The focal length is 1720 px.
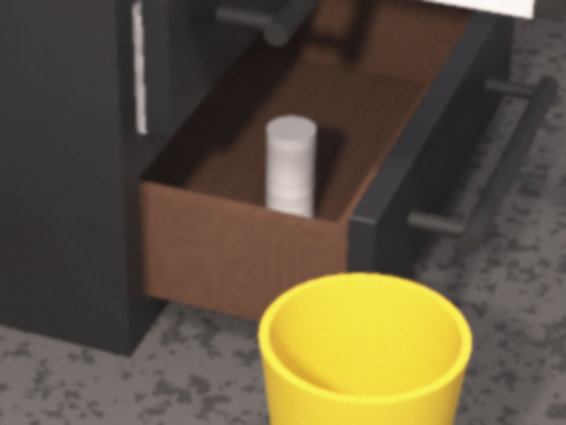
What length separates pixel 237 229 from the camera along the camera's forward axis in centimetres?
74.8

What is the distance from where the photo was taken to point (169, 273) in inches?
30.49

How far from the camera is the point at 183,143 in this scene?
0.89 m

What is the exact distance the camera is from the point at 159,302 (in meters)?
0.80

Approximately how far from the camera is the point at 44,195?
74.1 centimetres

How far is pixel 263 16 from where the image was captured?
29.45 inches
